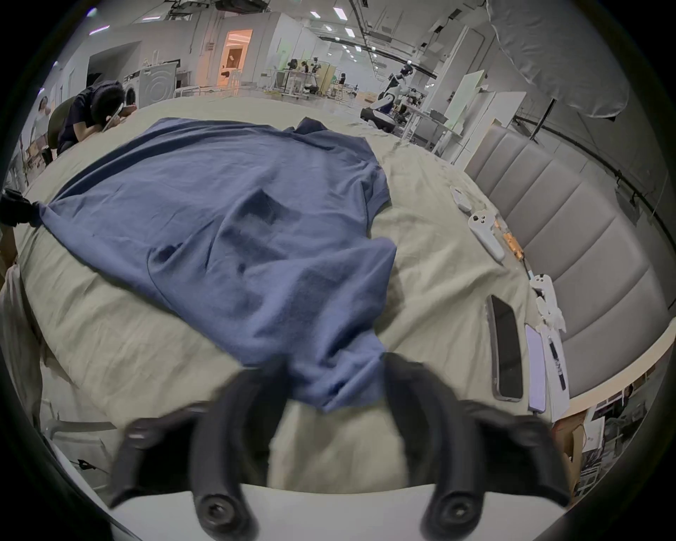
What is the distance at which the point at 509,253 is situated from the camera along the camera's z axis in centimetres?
41.3

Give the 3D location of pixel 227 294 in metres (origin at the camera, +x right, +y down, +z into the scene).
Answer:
(-0.087, 0.019, 0.142)

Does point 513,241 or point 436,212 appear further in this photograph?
point 513,241

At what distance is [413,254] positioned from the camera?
0.257 metres

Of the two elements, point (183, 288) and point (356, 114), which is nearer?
point (183, 288)

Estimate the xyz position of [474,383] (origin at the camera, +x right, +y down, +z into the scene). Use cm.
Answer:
(15.1, 12.5, 16.5)

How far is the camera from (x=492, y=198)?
627 mm

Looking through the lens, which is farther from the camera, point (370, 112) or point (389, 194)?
point (370, 112)

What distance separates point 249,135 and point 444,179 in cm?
60.2

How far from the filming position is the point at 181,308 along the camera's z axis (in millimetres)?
124

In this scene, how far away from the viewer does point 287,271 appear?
160 millimetres

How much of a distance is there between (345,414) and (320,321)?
7.4 cm

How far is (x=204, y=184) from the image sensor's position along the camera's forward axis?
21.3cm

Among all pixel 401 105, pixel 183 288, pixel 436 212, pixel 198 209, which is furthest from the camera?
pixel 401 105

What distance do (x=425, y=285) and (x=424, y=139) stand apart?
5450mm

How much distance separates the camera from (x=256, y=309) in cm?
14.3

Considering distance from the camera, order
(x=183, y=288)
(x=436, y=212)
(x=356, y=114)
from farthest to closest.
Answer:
1. (x=356, y=114)
2. (x=436, y=212)
3. (x=183, y=288)

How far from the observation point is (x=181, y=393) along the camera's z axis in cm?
9.2

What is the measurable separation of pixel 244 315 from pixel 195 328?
0.139 feet

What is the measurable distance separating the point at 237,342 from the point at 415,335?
0.159 metres

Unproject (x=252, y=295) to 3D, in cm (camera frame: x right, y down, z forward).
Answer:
(-6.8, 2.0, 14.8)

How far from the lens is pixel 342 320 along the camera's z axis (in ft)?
0.484

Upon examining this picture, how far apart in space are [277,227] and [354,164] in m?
0.251
